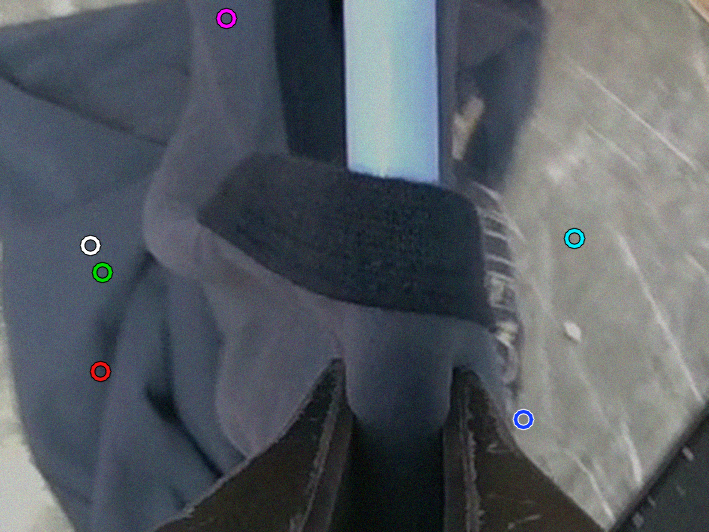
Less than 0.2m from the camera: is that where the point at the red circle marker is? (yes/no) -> no
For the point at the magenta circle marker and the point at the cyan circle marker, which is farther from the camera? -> the point at the cyan circle marker
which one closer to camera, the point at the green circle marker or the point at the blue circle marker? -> the point at the green circle marker
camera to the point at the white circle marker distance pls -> 0.374m
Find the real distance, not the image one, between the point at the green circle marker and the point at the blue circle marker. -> 0.197m
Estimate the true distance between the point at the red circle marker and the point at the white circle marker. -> 0.049m
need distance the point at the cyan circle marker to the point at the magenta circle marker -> 0.331m
